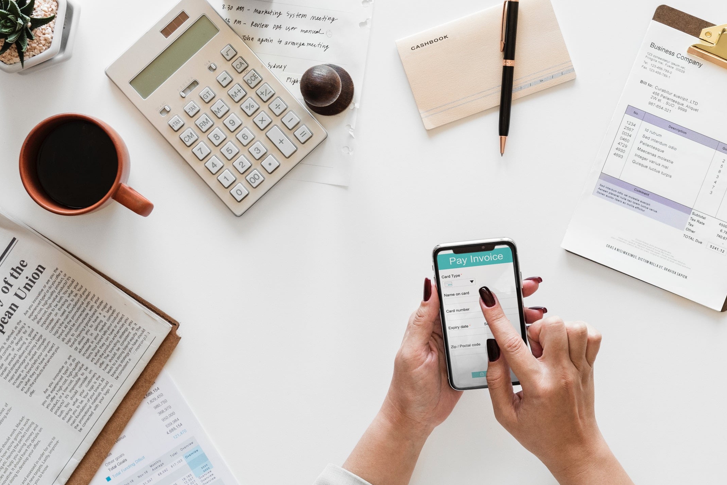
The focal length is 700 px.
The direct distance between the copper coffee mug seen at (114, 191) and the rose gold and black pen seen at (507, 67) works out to thirty-seven centimetres.
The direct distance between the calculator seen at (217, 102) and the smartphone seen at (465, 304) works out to twenty-nine centimetres.
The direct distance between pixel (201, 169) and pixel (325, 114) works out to thirteen centimetres.
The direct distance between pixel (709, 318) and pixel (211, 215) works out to forty-nine centimetres.
